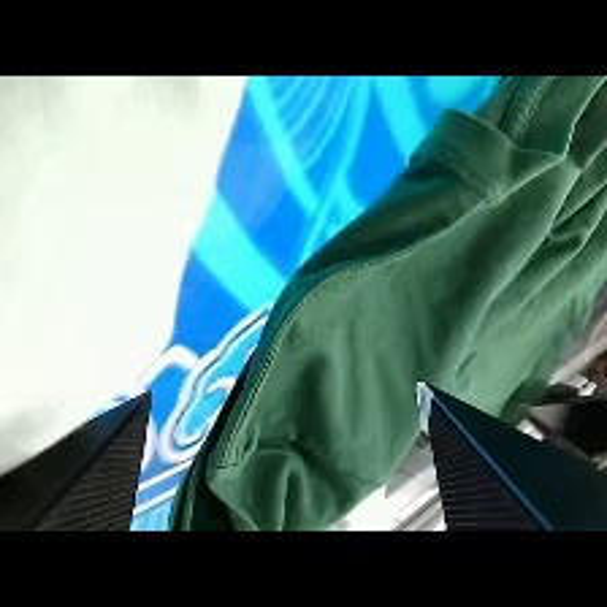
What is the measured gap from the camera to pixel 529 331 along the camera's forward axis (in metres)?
0.610

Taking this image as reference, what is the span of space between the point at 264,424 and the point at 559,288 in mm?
372

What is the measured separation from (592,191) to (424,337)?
0.715ft

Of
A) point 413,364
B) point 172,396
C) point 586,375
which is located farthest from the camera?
point 586,375

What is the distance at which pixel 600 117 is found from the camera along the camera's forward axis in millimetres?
426

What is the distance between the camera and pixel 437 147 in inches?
12.42

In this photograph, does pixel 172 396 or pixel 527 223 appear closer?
pixel 172 396

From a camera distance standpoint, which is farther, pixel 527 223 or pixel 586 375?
pixel 586 375

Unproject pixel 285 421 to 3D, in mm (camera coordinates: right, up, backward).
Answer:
(2, -56, -336)

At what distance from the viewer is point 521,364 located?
0.647 m

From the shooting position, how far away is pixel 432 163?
0.317 meters

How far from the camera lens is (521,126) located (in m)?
0.354

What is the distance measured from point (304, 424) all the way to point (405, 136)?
0.498 feet

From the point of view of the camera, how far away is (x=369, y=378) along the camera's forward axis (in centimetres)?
36.7

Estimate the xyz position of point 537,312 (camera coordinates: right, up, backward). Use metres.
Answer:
(0.228, 0.001, -0.582)

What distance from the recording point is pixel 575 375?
90.2cm

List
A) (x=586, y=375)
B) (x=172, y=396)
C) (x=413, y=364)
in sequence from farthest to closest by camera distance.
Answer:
1. (x=586, y=375)
2. (x=413, y=364)
3. (x=172, y=396)

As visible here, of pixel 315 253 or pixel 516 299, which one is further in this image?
pixel 516 299

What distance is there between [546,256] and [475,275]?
0.157 metres

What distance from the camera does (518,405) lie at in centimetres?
70.4

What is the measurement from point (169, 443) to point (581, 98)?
0.300 meters

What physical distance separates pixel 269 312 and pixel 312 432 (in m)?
0.081

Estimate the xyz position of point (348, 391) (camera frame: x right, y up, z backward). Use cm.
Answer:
(3.5, -4.2, -35.2)
